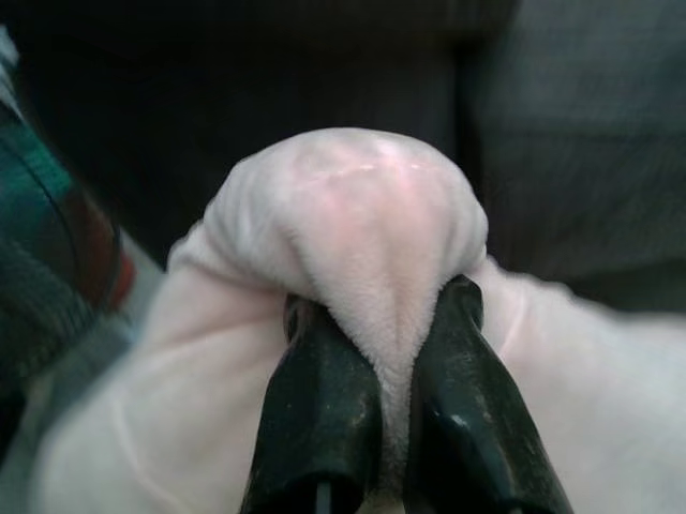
If you measured from the camera, how much farther would the surface at (296, 21) be than the surface at (255, 373)? (Unit: inches)
2.4 inches.

Report the depth value at the surface at (339, 164). (Unit: inches)
3.0 inches.

Find the distance between the surface at (337, 239) and the camera. (Unit: inches)
2.6 inches.

Is the surface at (642, 100) nearer to the point the photo was taken from than the surface at (472, 16)? Reply YES or NO.
NO.

camera to the surface at (258, 91) distance pls
(Unit: inches)
7.9 inches.

